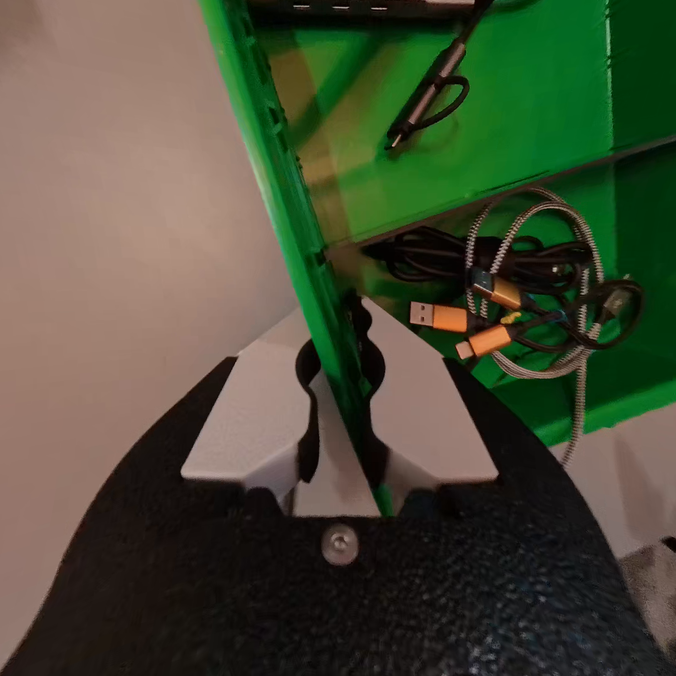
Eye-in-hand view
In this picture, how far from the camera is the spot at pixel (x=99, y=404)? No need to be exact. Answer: 20 centimeters
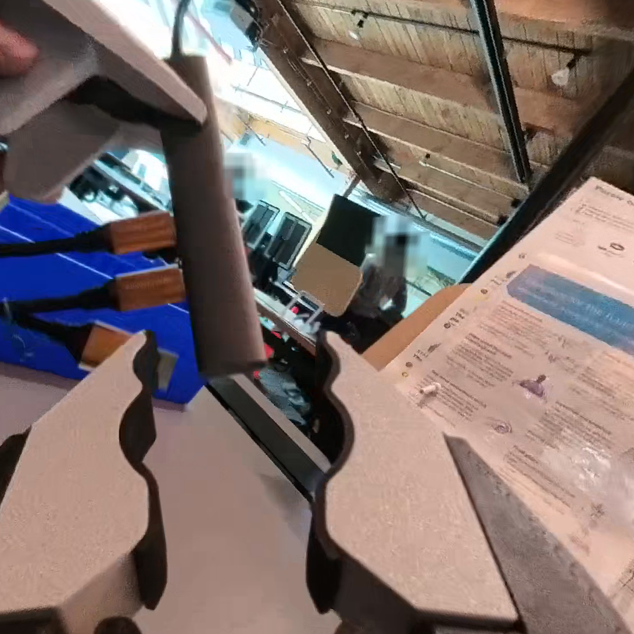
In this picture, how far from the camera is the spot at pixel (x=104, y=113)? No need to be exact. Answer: 18 centimeters
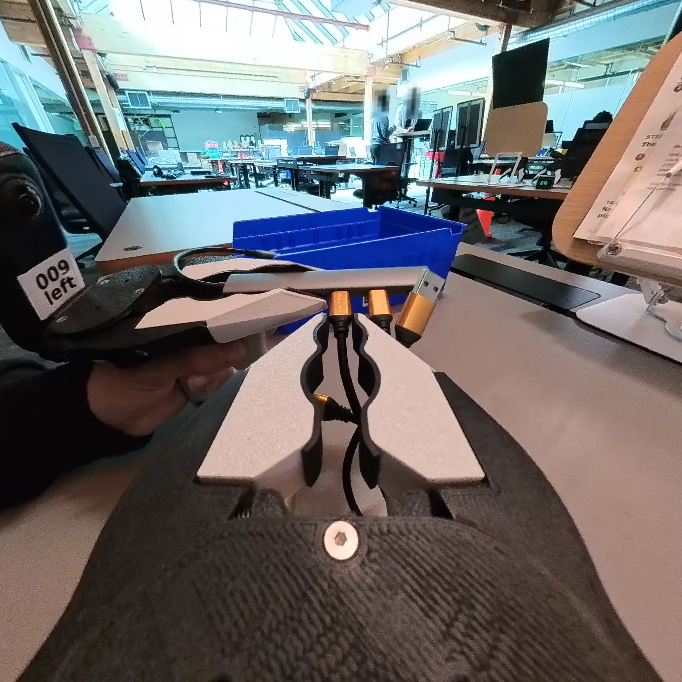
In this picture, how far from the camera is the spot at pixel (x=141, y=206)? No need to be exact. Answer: 118 centimeters
